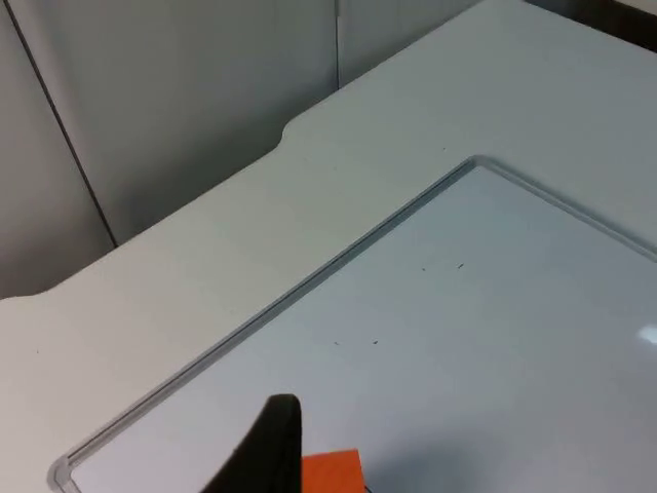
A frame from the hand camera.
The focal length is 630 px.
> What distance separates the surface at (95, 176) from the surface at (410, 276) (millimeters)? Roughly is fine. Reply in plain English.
Measured in 3D, the distance from the surface at (95, 176) to the surface at (410, 276) is 380 millimetres.
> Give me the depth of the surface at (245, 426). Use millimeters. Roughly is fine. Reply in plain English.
The surface at (245, 426) has a depth from the camera of 562 millimetres.
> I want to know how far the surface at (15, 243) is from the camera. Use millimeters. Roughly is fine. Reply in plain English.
Looking through the camera, the surface at (15, 243) is about 713 millimetres away.
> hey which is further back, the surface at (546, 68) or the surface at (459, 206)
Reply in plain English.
Comparing how far the surface at (546, 68) and the surface at (459, 206) are from the camera, the farther is the surface at (546, 68).
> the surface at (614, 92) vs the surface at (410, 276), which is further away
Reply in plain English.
Between the surface at (614, 92) and the surface at (410, 276), the greater distance from the camera belongs to the surface at (614, 92).
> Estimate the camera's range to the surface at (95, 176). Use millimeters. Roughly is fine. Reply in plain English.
Seen from the camera, the surface at (95, 176) lies at a depth of 733 millimetres.
